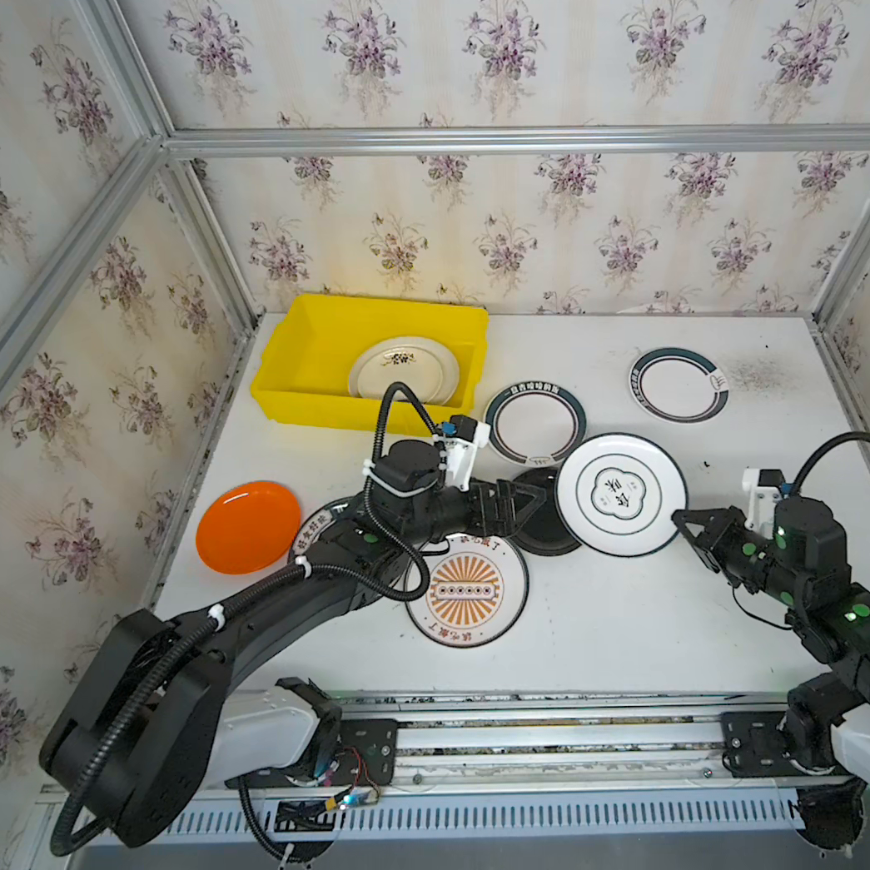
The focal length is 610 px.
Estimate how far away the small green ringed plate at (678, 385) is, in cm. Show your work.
Opposite edges: (628, 385), (729, 385)
True span ~ 18.7 cm
Apparent span = 729 - 628 = 101 px
Depth = focal length * true span / apparent span = 610 * 18.7 / 101 = 112.9 cm
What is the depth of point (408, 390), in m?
0.725
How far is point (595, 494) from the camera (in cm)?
83.6
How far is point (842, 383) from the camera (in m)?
1.184
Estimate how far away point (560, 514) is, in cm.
81.0
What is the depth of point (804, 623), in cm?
60.7
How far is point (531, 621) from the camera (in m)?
0.850
